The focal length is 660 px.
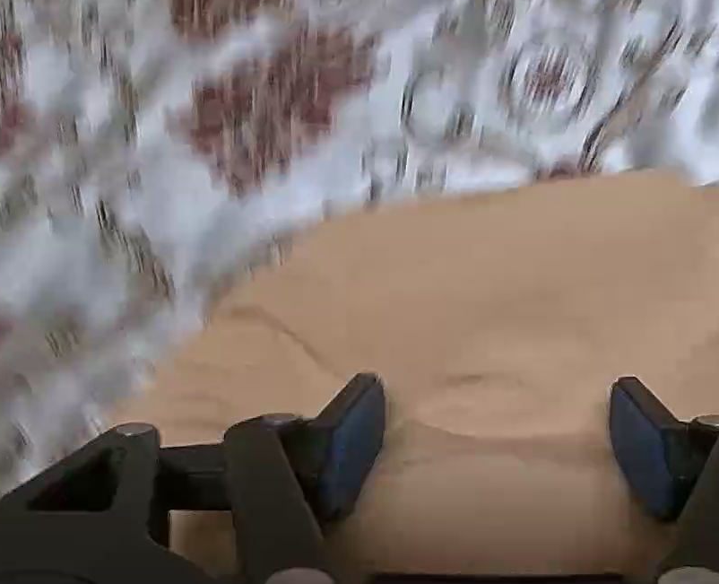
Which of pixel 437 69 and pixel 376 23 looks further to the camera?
pixel 376 23

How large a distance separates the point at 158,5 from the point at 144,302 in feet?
1.34

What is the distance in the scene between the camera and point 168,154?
458mm

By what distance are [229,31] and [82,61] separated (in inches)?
5.91

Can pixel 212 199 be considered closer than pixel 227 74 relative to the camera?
Yes

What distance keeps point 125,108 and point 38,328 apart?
25.5 cm

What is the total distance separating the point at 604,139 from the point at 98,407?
294mm

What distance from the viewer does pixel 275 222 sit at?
0.38 metres

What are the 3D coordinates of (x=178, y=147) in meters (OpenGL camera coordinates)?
(-0.132, 0.099, -0.462)

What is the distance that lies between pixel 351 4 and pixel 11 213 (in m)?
0.33

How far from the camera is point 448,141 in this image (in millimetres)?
394

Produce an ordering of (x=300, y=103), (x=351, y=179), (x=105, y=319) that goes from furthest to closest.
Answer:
(x=300, y=103) → (x=351, y=179) → (x=105, y=319)

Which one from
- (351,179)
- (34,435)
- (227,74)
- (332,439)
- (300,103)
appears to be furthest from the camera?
(227,74)

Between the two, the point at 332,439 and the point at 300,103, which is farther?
the point at 300,103

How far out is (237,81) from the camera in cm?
49.7

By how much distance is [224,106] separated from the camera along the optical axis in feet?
1.58

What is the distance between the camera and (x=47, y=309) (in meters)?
0.35

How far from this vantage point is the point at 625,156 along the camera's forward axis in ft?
1.08

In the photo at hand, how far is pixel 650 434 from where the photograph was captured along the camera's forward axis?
93 millimetres

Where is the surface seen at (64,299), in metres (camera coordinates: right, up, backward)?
(-0.170, -0.007, -0.359)

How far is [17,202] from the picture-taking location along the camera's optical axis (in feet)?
1.51

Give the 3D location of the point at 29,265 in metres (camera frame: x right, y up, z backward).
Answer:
(-0.213, 0.012, -0.392)

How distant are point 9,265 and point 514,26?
1.243 feet
